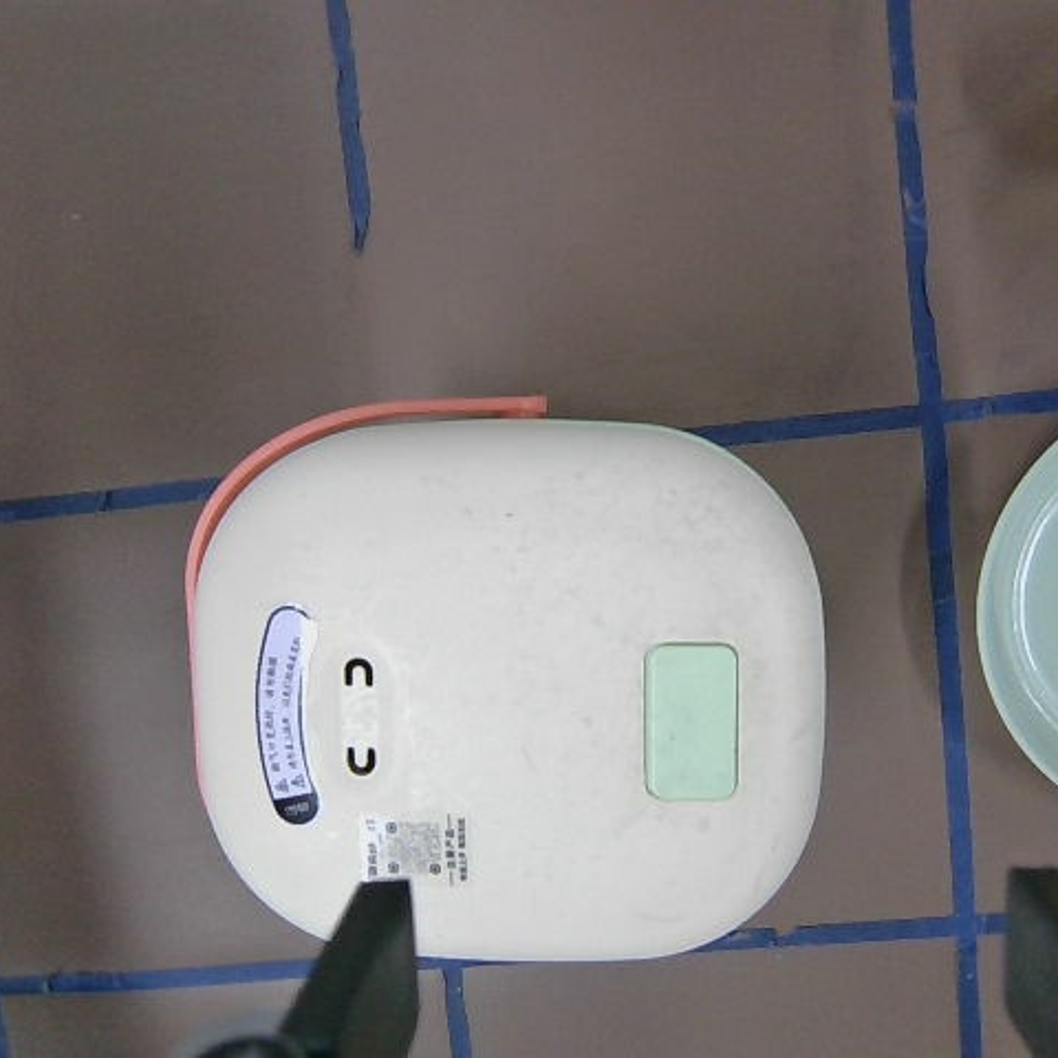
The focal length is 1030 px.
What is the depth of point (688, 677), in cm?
28.5
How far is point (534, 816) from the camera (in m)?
0.290
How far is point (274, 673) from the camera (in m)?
0.290
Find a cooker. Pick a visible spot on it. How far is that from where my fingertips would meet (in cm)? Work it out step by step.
Where the fingertips would meet: pixel (703, 898), depth: about 16.0 cm
Cooker: pixel (516, 684), depth: about 28.7 cm
Ahead = object depth - fingertip depth = 28.7 - 16.0 = 12.7 cm
Right of the fingertips: about -4.3 cm
Down from the fingertips: about -1.4 cm
Straight-line distance = sqrt(ahead^2 + right^2 + down^2) = sqrt(12.7^2 + (-4.3)^2 + (-1.4)^2) = 13.5 cm
